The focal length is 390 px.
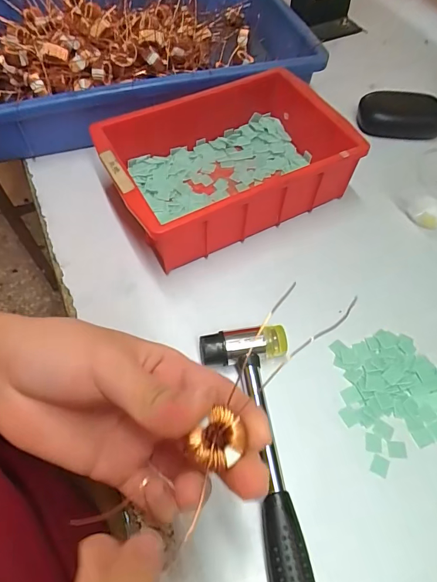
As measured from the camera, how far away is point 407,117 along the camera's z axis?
1.334 ft

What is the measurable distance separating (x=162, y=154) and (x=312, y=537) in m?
0.33

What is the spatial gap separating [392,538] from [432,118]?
38.5cm

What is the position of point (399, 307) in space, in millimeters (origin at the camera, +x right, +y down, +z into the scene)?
(142, 13, 309)

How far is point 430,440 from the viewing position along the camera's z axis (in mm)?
262

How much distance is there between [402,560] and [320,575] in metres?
0.05

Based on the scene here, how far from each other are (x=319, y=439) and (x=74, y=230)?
25.9cm

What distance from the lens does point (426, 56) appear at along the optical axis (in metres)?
0.52

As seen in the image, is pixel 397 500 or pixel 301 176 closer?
pixel 397 500

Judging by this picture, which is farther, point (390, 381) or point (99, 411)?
point (390, 381)

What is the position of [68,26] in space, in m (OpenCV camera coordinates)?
(-0.162, -0.285, 0.411)

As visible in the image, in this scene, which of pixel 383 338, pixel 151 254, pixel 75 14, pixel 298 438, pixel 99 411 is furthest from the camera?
pixel 75 14

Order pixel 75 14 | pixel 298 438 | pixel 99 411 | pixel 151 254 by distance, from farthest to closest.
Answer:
1. pixel 75 14
2. pixel 151 254
3. pixel 298 438
4. pixel 99 411

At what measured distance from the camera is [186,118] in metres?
0.35

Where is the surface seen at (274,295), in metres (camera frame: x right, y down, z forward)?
(0.045, 0.003, 0.316)

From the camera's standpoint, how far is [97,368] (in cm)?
16.3

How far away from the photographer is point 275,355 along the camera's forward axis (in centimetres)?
27.9

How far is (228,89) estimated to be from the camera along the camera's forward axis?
0.35 m

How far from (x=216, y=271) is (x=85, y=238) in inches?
4.63

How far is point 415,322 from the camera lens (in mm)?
303

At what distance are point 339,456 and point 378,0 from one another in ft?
1.86

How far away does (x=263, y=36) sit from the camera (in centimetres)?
48.3

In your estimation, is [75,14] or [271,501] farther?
[75,14]
